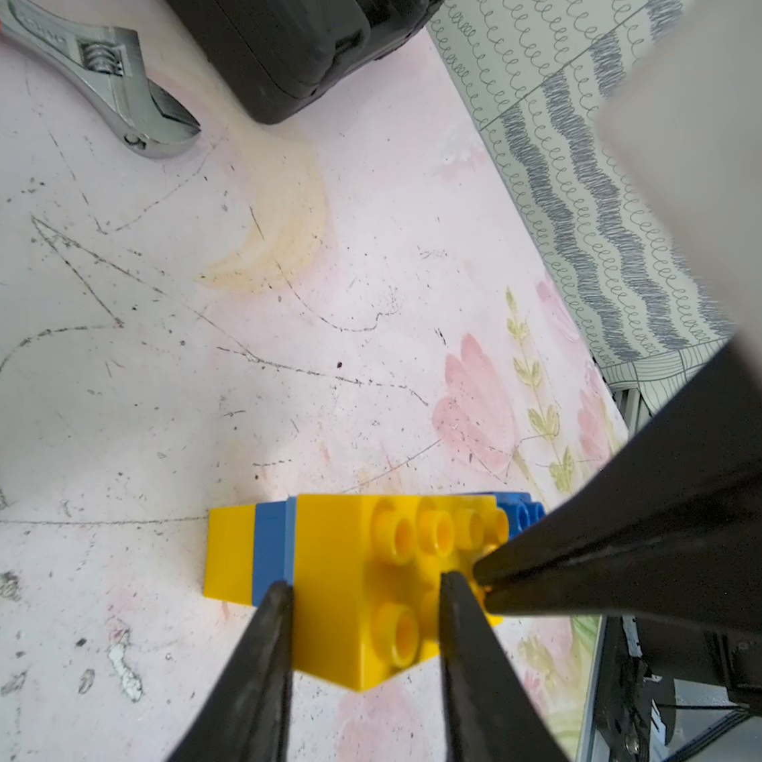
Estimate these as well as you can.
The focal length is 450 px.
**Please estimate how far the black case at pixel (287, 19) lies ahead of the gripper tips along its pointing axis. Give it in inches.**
8.1 in ahead.

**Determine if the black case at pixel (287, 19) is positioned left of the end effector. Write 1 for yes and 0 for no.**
1

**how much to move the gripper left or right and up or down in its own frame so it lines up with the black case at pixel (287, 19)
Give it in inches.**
Move 1.5 in to the left and 4.9 in up.

